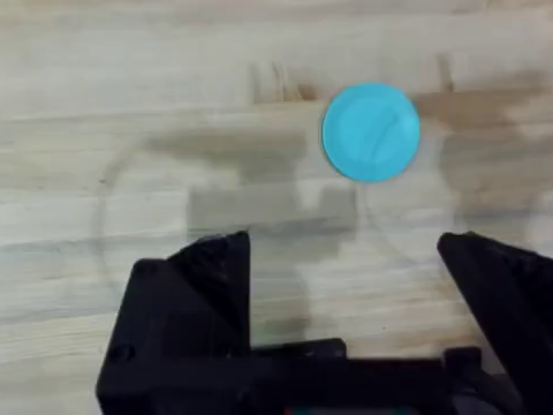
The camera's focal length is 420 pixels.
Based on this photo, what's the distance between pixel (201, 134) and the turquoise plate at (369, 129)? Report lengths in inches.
7.7 in

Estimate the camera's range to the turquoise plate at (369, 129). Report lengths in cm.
About 49.7 cm from the camera.

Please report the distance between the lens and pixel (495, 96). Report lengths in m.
It's about 0.519 m away.

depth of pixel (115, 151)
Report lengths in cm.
Roughly 46.4 cm from the viewpoint.

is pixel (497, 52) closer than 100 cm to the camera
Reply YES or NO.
YES

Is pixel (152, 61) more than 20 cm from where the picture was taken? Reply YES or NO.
YES

